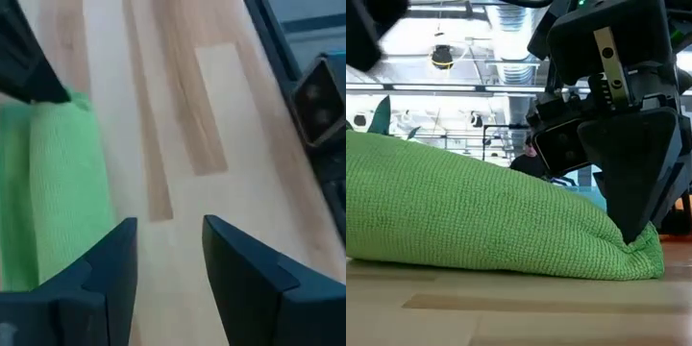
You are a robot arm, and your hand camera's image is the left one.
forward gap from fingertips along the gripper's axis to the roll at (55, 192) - 7.9 cm
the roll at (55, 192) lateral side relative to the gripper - Left
